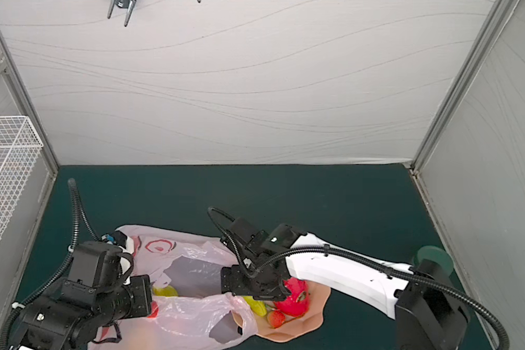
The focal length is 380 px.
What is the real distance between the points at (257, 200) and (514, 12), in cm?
76.8
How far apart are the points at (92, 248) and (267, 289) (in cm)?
35.3
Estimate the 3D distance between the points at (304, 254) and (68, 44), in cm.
79.6
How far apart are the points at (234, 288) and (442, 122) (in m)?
0.830
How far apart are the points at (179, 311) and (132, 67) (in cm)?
64.7
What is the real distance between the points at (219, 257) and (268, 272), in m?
0.221
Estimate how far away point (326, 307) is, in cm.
88.0
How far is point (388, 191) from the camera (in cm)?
120.8
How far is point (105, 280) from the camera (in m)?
0.545
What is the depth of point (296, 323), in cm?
87.9
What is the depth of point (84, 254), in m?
0.526
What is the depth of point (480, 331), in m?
0.906
